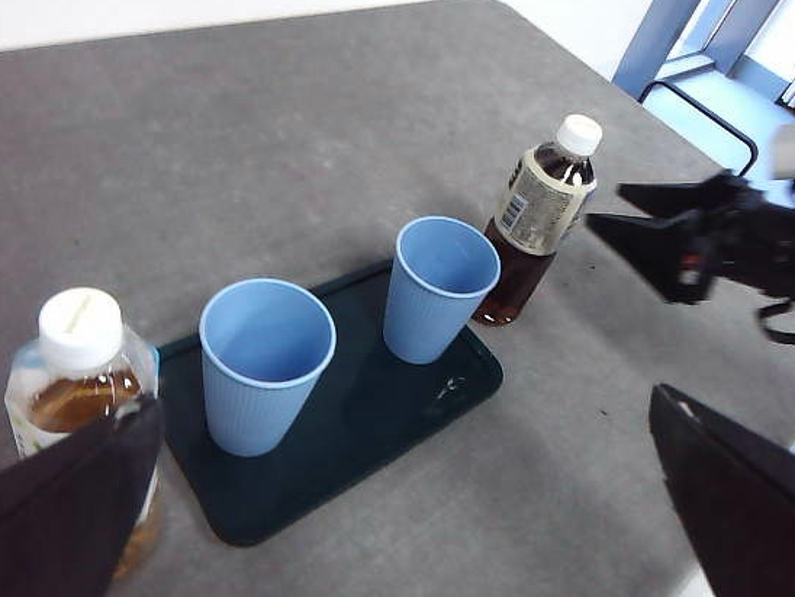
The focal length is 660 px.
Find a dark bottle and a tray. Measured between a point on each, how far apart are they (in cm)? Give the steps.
Dark bottle: at (550, 183), depth ~ 51.2 cm
Tray: at (373, 404), depth ~ 52.7 cm
Offset in the image plane ~ 22.3 cm
Depth offset = 52.7 - 51.2 = 1.5 cm
Straight-line distance = sqrt(offset in the image plane**2 + depth offset**2) = sqrt(22.3**2 + 1.5**2) = 22.4 cm
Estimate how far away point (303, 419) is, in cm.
50.0
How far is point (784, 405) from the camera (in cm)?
65.8
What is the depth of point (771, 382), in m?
0.677
